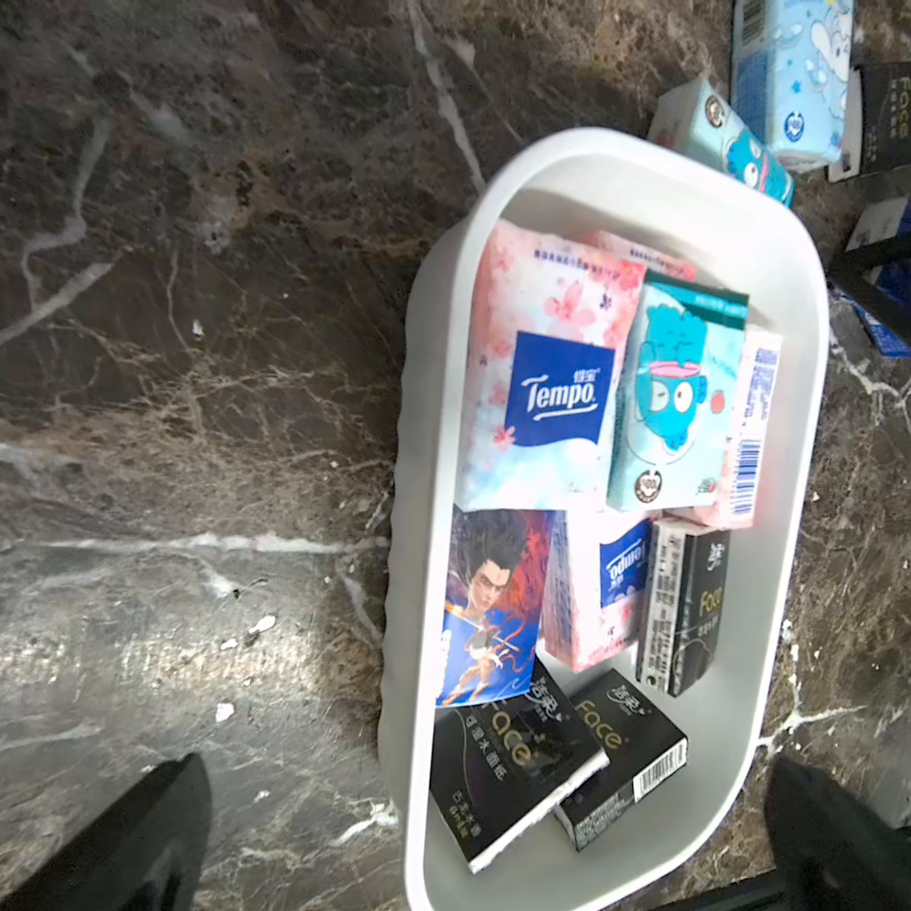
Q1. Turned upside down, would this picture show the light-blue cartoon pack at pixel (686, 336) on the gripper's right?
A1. No.

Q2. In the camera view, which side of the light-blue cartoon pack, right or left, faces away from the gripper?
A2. Right.

